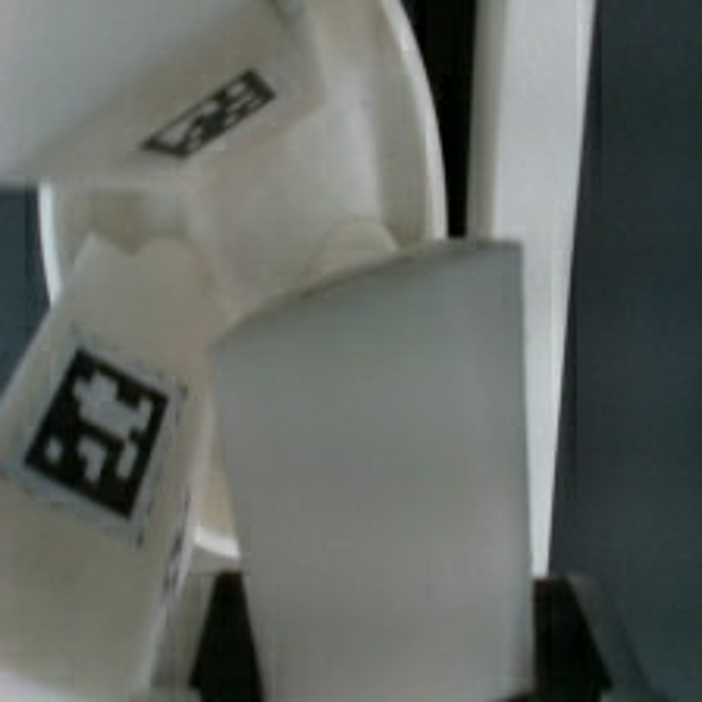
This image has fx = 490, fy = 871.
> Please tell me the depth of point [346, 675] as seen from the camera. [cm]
6.8 centimeters
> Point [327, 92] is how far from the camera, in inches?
5.6 inches
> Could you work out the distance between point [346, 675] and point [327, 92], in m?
0.100 meters
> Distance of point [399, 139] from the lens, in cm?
14.0 centimeters
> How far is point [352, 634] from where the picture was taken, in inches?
2.7 inches
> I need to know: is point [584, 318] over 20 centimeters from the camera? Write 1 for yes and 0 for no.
0
